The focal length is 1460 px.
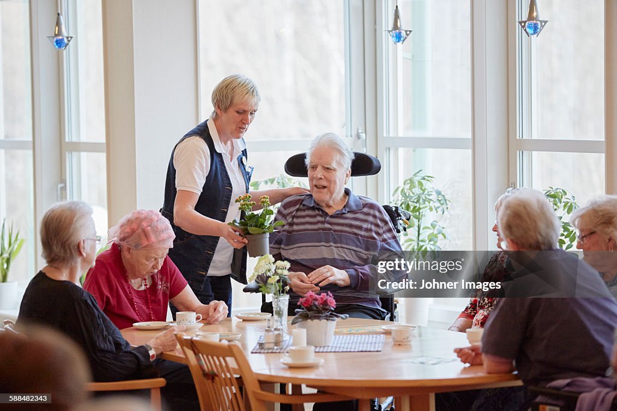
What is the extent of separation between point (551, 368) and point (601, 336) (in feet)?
0.57

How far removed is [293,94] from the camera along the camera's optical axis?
9.57m

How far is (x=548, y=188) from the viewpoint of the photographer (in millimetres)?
7975

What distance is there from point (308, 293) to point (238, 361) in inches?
30.6

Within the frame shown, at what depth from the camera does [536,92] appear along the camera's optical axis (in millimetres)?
8058

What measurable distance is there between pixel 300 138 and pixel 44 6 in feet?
7.48

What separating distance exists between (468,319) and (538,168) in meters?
1.96

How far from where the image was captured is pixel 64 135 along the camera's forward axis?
10673 mm

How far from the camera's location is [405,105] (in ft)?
31.4

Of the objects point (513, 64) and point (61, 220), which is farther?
point (513, 64)

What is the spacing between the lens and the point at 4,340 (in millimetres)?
2903

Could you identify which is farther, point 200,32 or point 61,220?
point 200,32

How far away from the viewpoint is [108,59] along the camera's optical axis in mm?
8722

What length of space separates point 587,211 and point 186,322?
163 centimetres

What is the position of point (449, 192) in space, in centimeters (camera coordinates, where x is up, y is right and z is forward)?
(8, 87, 900)

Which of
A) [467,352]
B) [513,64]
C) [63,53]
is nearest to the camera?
[467,352]

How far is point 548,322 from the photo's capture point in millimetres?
4295

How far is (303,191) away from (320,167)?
36 centimetres

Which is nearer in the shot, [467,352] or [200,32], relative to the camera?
[467,352]

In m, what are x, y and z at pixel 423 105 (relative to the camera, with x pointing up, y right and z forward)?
(0.64, 0.74, 9.32)

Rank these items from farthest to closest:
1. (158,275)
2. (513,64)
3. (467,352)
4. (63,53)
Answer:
(63,53), (513,64), (158,275), (467,352)

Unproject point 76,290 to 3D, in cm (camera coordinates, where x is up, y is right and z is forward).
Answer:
(-28, -78, 489)

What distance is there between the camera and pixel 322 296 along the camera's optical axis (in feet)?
16.9
